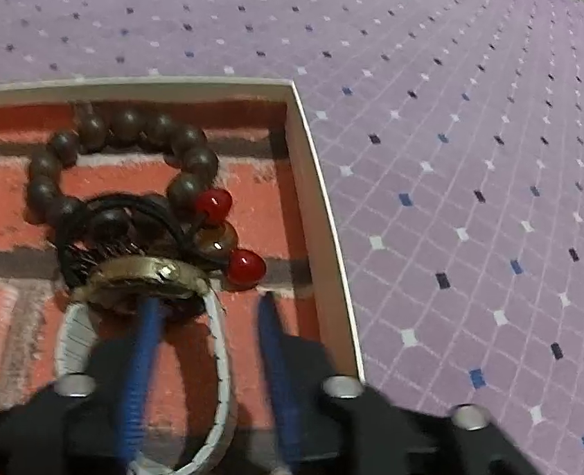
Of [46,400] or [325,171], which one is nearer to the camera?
[46,400]

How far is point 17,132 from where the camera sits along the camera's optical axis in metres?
0.216

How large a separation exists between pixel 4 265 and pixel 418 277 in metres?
0.192

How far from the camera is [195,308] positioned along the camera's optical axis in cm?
14.8

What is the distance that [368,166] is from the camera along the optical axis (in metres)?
0.243

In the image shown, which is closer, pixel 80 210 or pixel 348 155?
pixel 80 210

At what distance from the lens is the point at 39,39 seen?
29.9 centimetres

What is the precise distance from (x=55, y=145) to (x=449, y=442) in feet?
0.703

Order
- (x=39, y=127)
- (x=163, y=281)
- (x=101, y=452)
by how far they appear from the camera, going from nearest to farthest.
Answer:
(x=101, y=452)
(x=163, y=281)
(x=39, y=127)

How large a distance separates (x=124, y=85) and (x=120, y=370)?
18.2cm

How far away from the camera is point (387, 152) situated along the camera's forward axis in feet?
0.831

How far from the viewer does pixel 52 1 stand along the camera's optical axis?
36.3 cm

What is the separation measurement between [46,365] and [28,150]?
0.136m

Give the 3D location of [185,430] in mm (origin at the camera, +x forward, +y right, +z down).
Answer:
(137, -34, 69)

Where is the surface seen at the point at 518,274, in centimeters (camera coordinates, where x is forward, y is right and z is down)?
(20.7, 12.3, 2.2)

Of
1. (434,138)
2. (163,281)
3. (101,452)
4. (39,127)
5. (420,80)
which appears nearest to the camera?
(101,452)

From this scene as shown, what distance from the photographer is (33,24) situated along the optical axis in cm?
32.1

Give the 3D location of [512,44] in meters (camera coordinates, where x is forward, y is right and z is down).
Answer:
(0.424, 0.275, -0.214)

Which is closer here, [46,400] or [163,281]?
[46,400]

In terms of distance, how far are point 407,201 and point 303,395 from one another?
0.547 feet

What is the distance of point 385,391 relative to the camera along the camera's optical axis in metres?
0.160

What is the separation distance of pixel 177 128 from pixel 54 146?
0.067 m

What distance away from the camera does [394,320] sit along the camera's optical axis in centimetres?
18.1
